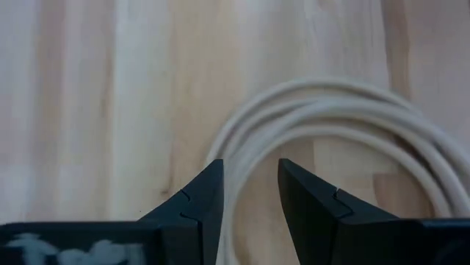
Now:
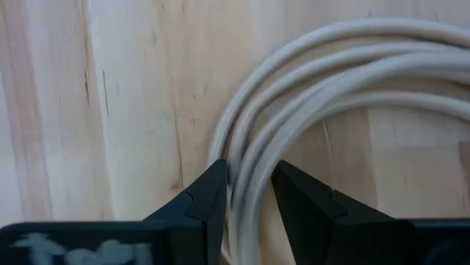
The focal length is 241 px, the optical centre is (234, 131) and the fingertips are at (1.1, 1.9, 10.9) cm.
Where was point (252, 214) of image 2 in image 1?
[230, 221]
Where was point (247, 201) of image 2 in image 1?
[228, 208]
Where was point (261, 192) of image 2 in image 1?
[236, 201]
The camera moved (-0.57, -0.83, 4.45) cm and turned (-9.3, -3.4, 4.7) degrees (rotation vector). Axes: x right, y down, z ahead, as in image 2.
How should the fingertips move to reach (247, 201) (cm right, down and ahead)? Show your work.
Match in image 1: (228, 208)
Lens distortion: small
Corrected for the turn = (228, 208) rotated by (9.3, 3.4, -4.7) degrees = (247, 166)
Disparity in y = 166 - 201 = -35 px
Pixels from centre = 166 - 131 = 35 px
Depth = (focal length * move down - pixels from centre * move ahead) / disparity = (241 * (-0.83) - 35 * 4.45) / (-35) = (-200.03 - 155.75) / (-35) = -355.78 / (-35) = 10.2 cm
Right of the camera = (x - centre x) * depth / focal length = (247 - 234) * 10.2 / 241 = 0.6 cm
Down from the camera = (y - centre y) * depth / focal length = (201 - 131) * 10.2 / 241 = 3.0 cm
From the fingertips = (right, down, depth) - fingertips = (0.6, 3.0, 10.2) - (1.1, 1.9, 10.9) = (-0.5, 1.1, -0.7) cm
If I closed now, would that point be between the fingertips? yes
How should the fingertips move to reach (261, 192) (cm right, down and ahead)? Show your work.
Match in image 1: (236, 201)
Lens distortion: small
Corrected for the turn = (236, 201) rotated by (9.3, 3.4, -4.7) degrees = (254, 159)
Disparity in y = 159 - 192 = -33 px
Pixels from centre = 159 - 131 = 28 px
Depth = (focal length * move down - pixels from centre * move ahead) / disparity = (241 * (-0.83) - 28 * 4.45) / (-33) = (-200.03 - 124.6) / (-33) = -324.63 / (-33) = 9.8 cm
Right of the camera = (x - centre x) * depth / focal length = (261 - 234) * 9.8 / 241 = 1.1 cm
Down from the camera = (y - centre y) * depth / focal length = (192 - 131) * 9.8 / 241 = 2.5 cm
From the fingertips = (right, down, depth) - fingertips = (1.1, 2.5, 9.8) - (1.1, 1.9, 10.9) = (0.0, 0.6, -1.1) cm
If I closed now, would that point be between the fingertips? yes
